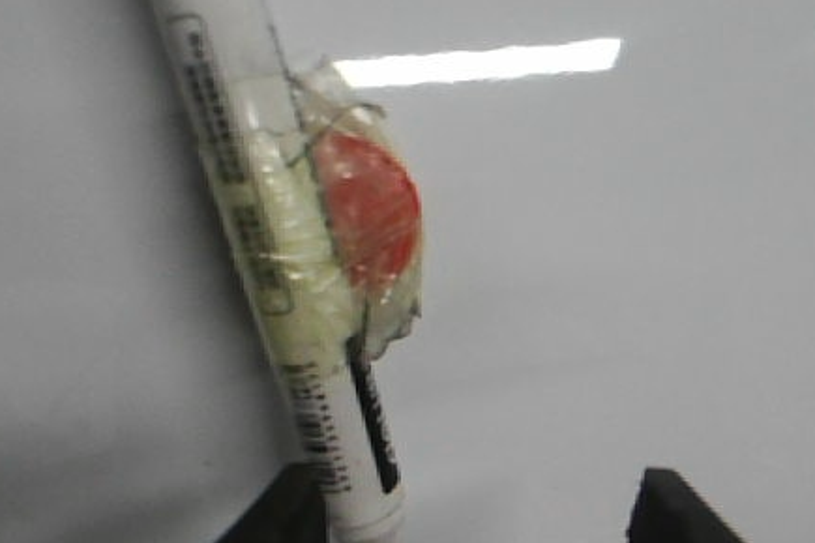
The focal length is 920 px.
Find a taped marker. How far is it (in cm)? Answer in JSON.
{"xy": [287, 259], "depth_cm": 13.8}
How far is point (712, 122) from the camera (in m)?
0.175
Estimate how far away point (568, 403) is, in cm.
18.7
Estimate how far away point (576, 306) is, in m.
0.180
